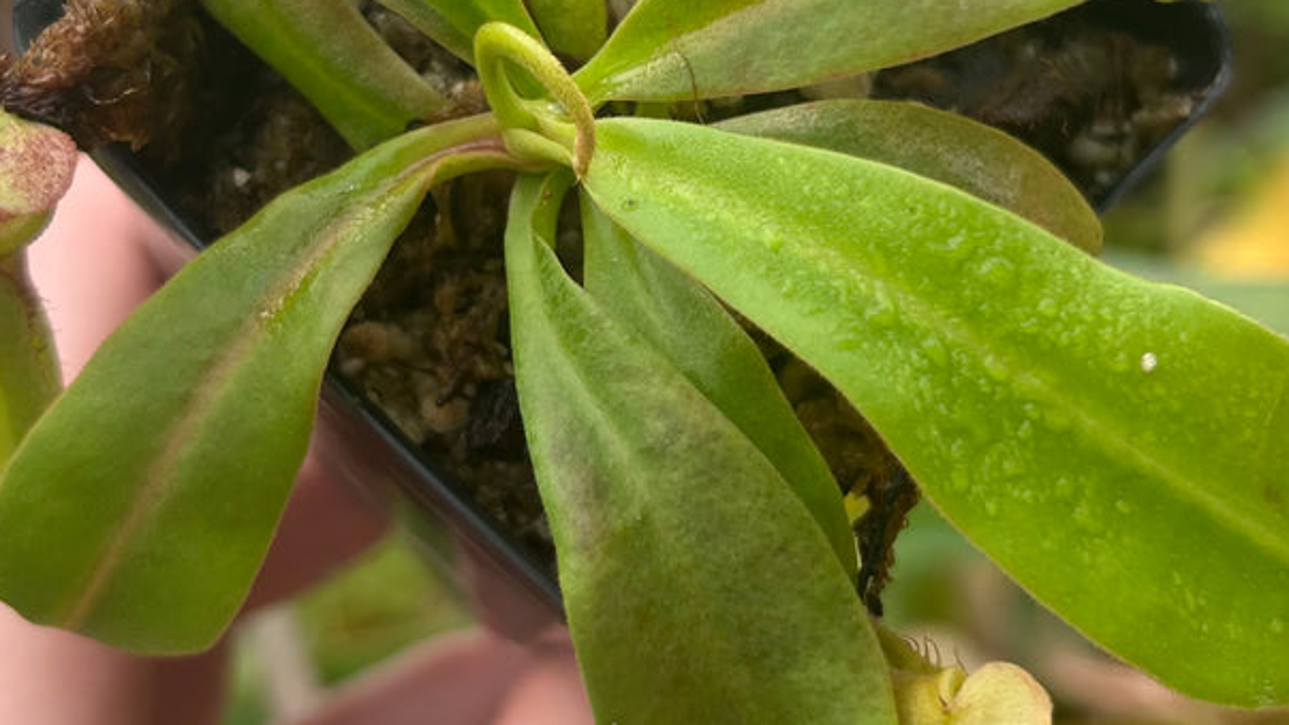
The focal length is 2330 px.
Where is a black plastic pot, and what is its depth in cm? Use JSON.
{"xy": [963, 73], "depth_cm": 23.8}
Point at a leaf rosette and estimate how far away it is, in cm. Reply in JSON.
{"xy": [697, 261], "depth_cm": 19.6}
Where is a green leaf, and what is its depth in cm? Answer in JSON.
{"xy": [1042, 403], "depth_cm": 18.9}
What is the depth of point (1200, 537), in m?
0.187
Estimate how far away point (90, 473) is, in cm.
19.5
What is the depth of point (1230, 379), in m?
0.188
